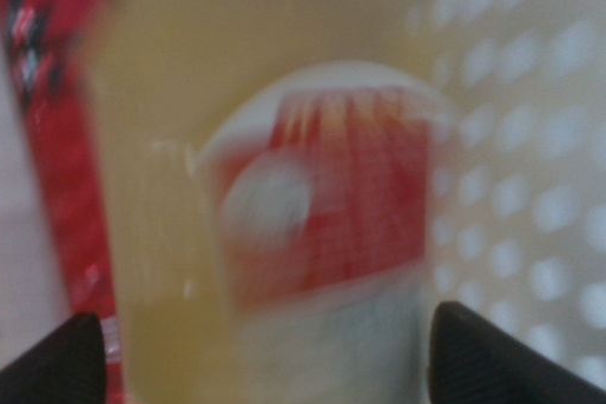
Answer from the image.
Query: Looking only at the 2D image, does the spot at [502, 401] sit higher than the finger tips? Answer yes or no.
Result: No.
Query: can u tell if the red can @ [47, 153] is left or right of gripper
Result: Left.
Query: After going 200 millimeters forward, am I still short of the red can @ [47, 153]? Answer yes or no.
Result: No.
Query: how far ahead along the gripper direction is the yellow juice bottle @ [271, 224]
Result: 84 millimeters.
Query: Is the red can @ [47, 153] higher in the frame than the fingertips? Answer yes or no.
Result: Yes.
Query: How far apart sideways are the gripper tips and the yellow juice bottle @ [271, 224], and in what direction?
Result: Right 4 millimeters.
